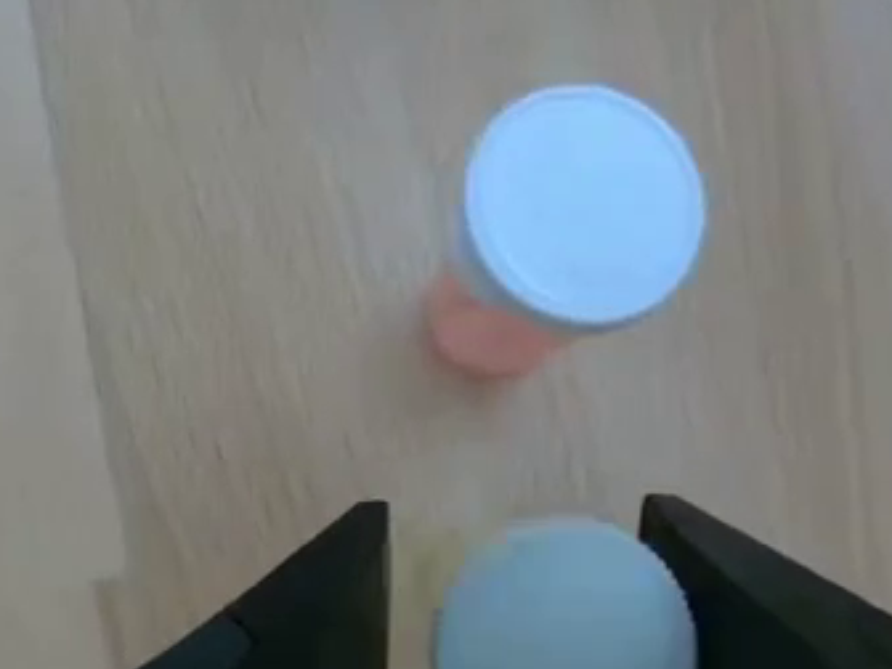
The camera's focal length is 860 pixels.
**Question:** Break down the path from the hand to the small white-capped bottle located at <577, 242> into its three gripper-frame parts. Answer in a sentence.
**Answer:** Move 0.5 cm right, 3.9 cm up and 0.3 cm back.

